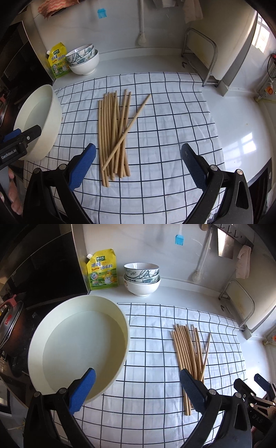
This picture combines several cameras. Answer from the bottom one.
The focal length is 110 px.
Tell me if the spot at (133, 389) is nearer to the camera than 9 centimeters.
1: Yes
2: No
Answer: 2
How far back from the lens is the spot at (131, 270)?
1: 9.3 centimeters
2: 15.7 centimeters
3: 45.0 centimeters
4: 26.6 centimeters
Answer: 4
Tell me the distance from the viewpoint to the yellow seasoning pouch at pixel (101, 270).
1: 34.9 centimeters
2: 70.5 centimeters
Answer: 1
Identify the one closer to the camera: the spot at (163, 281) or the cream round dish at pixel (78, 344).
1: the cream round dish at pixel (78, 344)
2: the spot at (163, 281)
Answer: 1
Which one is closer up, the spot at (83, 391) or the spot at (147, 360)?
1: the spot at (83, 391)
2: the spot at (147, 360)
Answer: 1
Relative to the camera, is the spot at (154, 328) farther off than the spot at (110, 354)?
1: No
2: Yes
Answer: 2
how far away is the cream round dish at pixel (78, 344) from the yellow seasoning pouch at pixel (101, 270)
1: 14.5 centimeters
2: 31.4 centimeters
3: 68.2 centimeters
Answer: 2
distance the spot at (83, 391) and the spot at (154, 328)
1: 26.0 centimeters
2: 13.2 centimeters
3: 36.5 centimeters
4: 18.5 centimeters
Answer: 1
